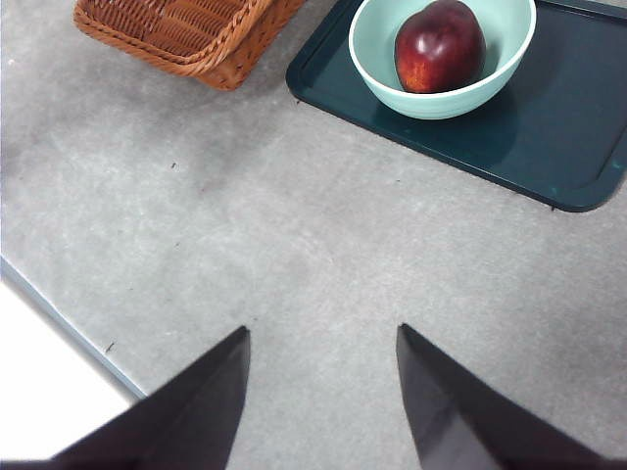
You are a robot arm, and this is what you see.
TCP correction for the teal bowl at (506, 20) (inches; use signs: + is left and down) = [-5, -4]
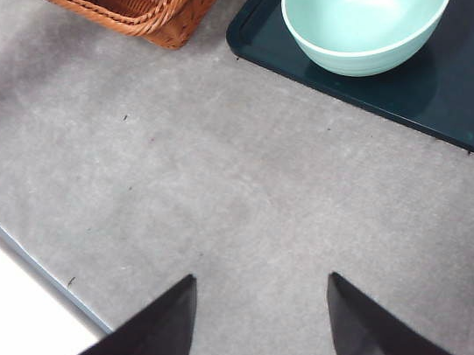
TCP correction for the basket at (162, 13) (inches; positive means left and down) = [3, -4]
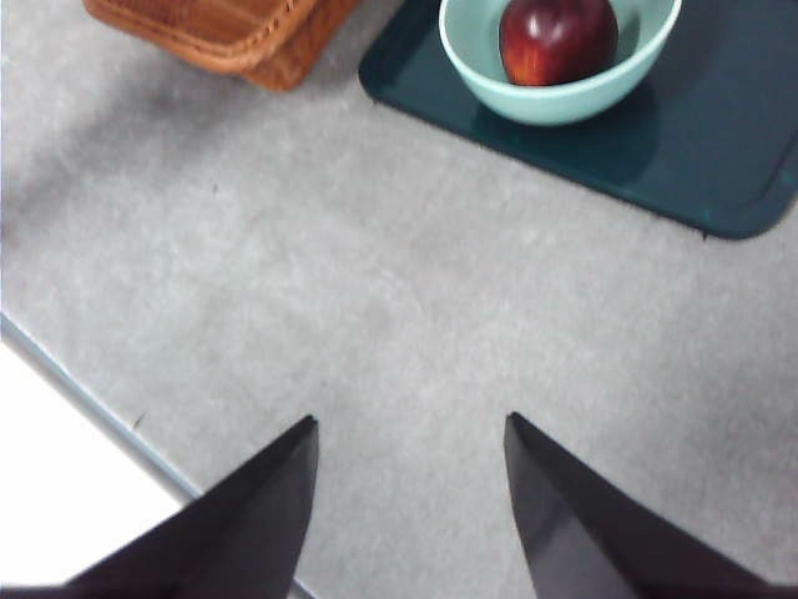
TCP correction for the teal bowl at (469, 21) (inches; positive means left and down) = [-1, -4]
